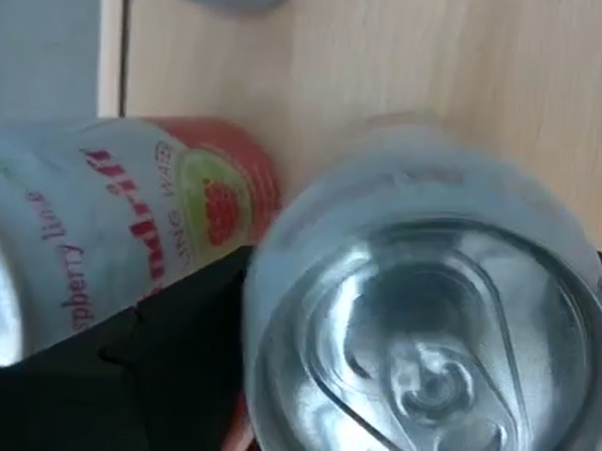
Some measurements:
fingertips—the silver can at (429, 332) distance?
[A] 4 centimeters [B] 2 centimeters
[A] 4 centimeters
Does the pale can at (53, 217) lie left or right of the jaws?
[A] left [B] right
[A] left
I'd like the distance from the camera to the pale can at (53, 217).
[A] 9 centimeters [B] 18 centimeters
[A] 9 centimeters
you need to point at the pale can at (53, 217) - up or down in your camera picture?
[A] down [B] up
[B] up
